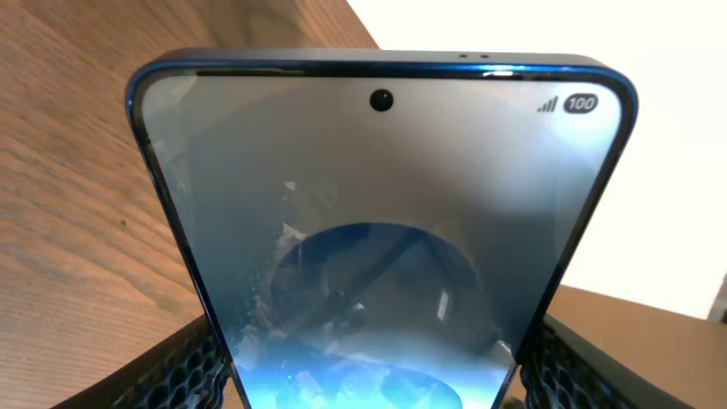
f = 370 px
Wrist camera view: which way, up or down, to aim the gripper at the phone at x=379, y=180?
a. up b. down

a.

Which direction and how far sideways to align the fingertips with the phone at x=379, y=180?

Right: 0.003 meters.

